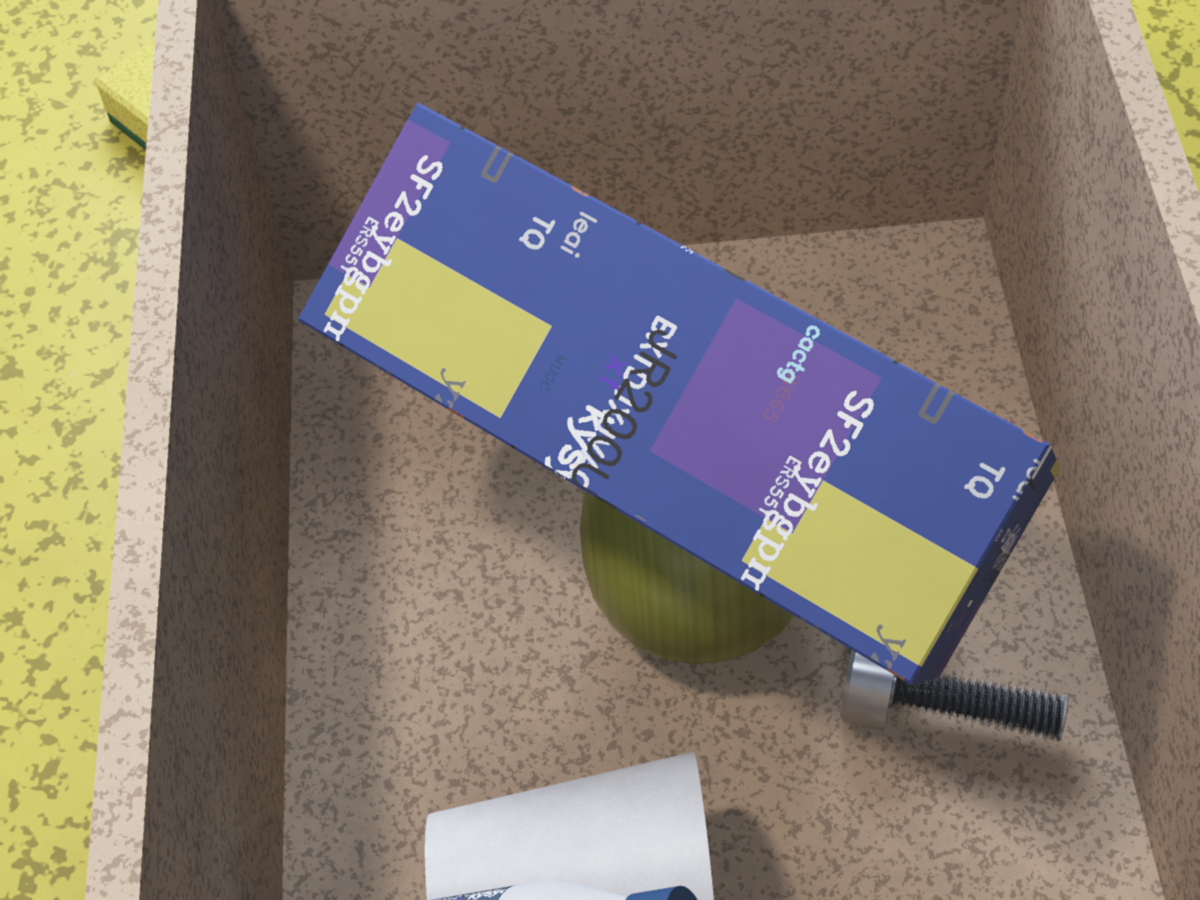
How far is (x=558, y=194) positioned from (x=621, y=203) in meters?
0.207

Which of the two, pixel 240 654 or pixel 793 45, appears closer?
pixel 240 654

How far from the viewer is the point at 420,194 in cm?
53.0

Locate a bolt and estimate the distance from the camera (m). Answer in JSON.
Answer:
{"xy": [949, 697], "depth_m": 0.604}

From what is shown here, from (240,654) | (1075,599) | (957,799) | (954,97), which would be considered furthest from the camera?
(954,97)

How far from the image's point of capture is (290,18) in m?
0.634

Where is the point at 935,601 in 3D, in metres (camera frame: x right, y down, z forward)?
(0.086, 0.039, 0.480)

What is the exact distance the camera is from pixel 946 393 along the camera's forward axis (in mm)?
484

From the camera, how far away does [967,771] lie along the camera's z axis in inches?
24.02

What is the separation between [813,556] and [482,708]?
181 millimetres

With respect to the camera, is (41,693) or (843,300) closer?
(41,693)

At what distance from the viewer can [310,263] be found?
73.6cm

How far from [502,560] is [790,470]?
0.637ft

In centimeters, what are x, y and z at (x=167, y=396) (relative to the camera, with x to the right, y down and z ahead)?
(-11.6, -1.4, 50.3)

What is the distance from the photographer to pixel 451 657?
643 millimetres

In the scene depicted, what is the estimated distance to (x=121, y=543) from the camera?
0.477 metres

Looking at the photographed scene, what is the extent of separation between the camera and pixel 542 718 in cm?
62.8

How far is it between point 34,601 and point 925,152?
1.209 feet
